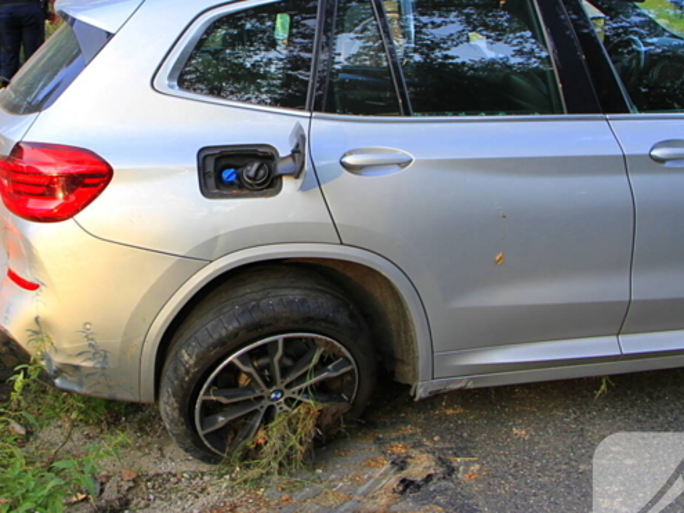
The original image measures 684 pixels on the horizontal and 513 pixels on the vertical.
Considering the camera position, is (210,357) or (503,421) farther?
(503,421)

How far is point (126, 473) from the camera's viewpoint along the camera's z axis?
3899 mm

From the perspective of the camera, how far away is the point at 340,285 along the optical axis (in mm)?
3898

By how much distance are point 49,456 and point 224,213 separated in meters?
1.09

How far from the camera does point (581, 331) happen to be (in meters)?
4.07

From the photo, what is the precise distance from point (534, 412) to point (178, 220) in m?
1.78

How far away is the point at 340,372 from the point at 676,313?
1274 mm

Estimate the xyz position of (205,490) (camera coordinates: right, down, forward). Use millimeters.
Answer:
(-479, 813, 3804)

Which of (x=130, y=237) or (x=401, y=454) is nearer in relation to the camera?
(x=130, y=237)

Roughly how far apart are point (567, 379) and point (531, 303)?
77 cm

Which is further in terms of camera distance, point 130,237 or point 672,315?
point 672,315

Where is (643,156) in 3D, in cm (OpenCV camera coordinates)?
(106, -36, 399)

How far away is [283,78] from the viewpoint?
12.1 ft

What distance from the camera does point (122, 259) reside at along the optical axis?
11.3ft

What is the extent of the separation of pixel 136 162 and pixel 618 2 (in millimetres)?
1987

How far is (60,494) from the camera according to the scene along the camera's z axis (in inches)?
118

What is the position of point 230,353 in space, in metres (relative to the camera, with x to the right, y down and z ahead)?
(-0.38, 0.33, 3.65)

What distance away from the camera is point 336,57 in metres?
3.76

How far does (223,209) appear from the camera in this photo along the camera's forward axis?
351cm

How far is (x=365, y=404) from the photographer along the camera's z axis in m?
4.04

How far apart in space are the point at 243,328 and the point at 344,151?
68 centimetres
